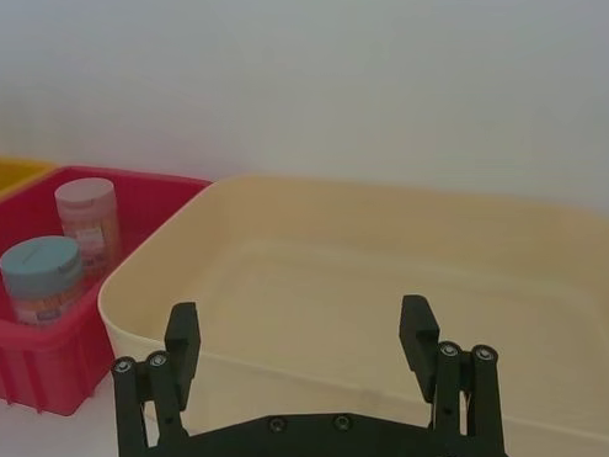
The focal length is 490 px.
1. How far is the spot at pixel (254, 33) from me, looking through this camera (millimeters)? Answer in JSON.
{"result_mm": 415}
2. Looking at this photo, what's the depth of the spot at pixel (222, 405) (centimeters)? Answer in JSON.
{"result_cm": 23.3}
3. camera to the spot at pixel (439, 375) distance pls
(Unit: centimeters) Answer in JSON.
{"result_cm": 14.5}
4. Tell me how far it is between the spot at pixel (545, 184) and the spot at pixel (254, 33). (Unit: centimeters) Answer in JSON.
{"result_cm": 27.8}
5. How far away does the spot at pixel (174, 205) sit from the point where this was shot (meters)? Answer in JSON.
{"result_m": 0.479}
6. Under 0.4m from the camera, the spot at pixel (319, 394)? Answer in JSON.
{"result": true}
